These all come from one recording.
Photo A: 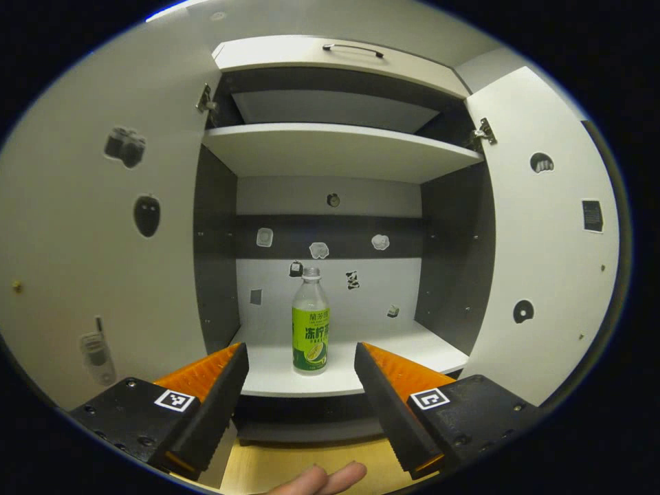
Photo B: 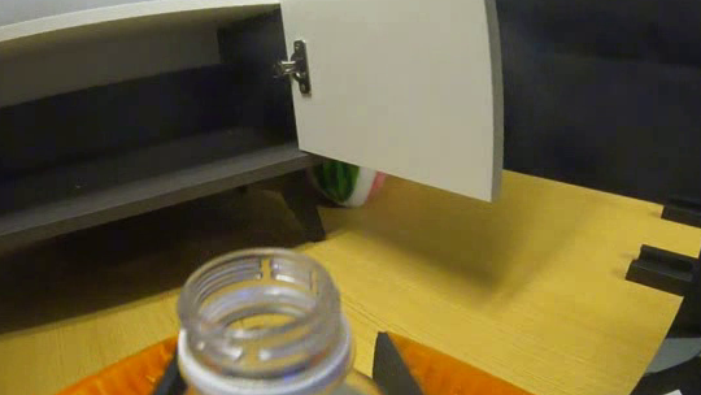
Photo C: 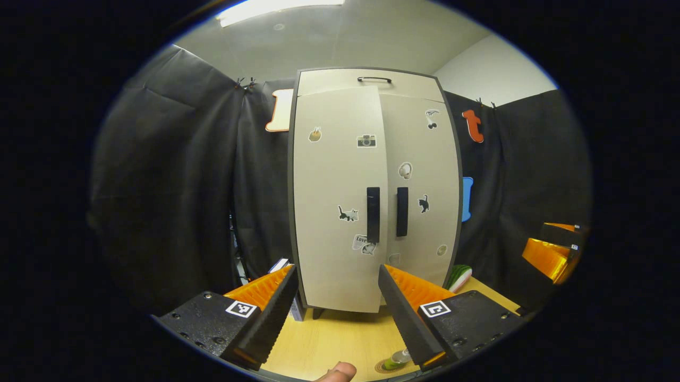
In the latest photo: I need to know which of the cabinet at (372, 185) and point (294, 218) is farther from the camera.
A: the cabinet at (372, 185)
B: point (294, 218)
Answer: B
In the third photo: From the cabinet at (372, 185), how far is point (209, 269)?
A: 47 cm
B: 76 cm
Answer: B
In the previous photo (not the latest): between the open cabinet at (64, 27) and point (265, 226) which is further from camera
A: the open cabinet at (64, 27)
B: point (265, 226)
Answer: B
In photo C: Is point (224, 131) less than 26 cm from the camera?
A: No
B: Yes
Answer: A
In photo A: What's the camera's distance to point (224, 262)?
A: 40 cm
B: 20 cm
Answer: A
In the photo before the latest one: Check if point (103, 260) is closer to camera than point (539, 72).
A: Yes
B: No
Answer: A
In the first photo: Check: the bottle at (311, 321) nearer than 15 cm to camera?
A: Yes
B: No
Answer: B
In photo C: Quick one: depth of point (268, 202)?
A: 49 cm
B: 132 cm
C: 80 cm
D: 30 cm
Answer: C
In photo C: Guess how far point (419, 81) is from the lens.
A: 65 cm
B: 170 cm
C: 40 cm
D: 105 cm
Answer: C
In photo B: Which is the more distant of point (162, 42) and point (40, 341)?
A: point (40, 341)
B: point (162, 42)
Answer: B
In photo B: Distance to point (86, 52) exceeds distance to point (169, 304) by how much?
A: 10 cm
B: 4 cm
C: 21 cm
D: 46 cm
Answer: A
